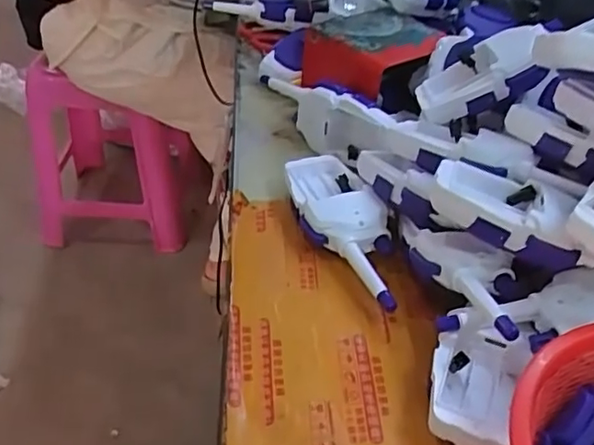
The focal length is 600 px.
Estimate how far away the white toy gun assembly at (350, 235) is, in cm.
47.0
